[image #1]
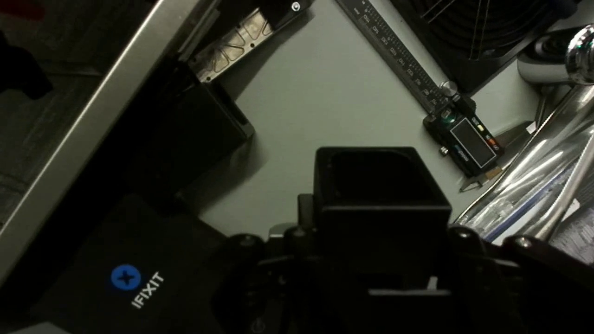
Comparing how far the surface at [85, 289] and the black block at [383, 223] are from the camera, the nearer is the black block at [383, 223].
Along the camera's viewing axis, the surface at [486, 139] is 10.3 inches out.
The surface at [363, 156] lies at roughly 5.6 inches from the camera.
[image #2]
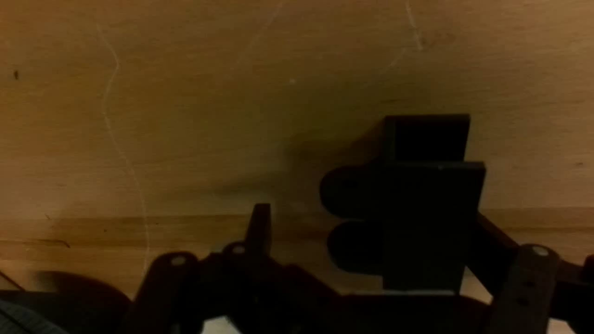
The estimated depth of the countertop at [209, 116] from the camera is 6.0 inches.
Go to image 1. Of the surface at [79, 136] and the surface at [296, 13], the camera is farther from the surface at [296, 13].
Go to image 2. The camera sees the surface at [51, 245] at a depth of 10.1 inches.
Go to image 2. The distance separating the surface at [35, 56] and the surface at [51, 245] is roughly 6.4 inches.
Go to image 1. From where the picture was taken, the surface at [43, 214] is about 7.7 inches away.
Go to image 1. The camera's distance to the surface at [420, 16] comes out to 9.6 inches.
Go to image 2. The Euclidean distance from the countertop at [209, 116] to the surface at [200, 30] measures 1.5 inches.
